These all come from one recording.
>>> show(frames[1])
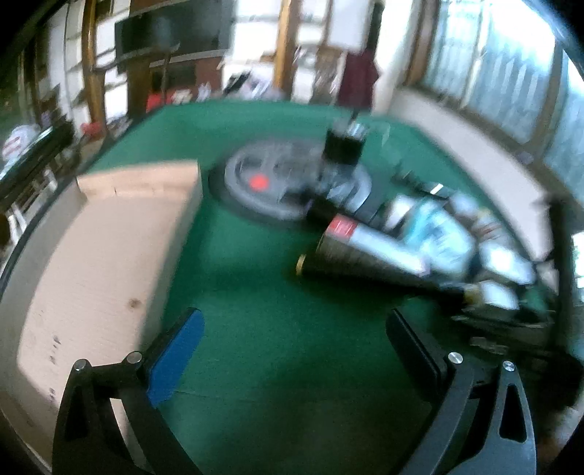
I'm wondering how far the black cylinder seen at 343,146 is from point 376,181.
The vector from point 376,181 to the black cylinder seen at 343,146 has a length of 0.080 m.
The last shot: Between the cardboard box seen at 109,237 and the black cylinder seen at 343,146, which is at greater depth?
Comparing how far the cardboard box seen at 109,237 and the black cylinder seen at 343,146 are from the camera, the farther is the black cylinder.
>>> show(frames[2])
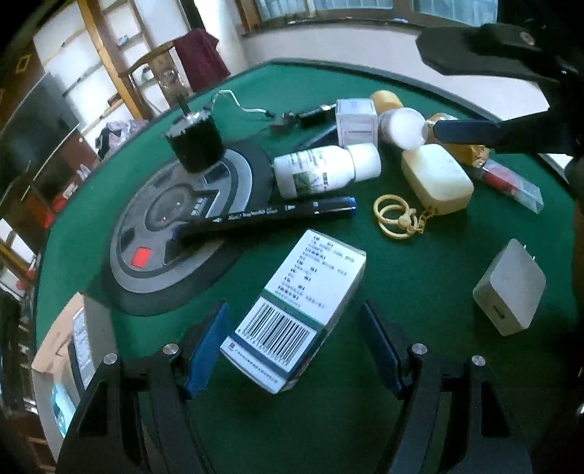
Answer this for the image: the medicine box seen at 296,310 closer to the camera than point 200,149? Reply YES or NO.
YES
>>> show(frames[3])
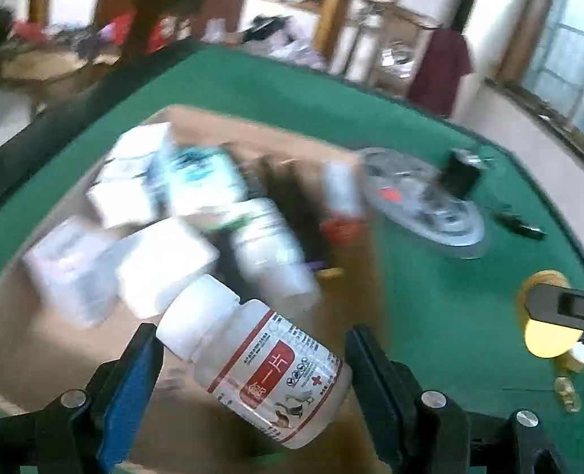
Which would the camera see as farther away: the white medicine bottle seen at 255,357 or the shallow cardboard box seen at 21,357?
Of the white medicine bottle seen at 255,357 and the shallow cardboard box seen at 21,357, the one with the larger depth is the shallow cardboard box.
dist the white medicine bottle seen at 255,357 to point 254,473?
The white medicine bottle seen at 255,357 and point 254,473 are 0.089 m apart.
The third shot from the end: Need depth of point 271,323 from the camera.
The distance between the lens and point 271,323 is 0.162 m.
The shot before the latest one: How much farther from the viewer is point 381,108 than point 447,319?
Taking point 447,319 as the reference, point 381,108 is farther away by 0.068 m.
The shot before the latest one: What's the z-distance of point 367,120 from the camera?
Point 367,120 has a depth from the camera of 0.143 m.
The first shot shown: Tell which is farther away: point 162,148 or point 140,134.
Of point 162,148 and point 140,134, the more remote from the camera is point 140,134.
